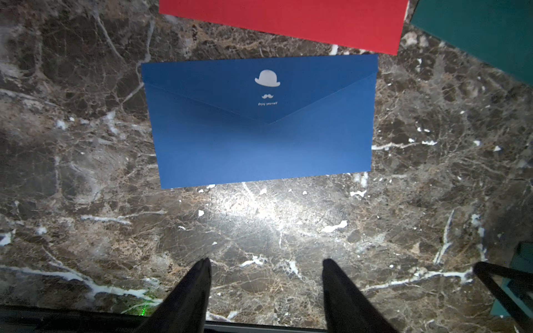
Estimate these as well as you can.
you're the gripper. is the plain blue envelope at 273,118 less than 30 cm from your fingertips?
yes
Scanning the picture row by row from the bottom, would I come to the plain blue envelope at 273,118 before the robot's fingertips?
no
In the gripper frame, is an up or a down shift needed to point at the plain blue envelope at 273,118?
up
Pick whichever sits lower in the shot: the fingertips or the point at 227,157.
the fingertips
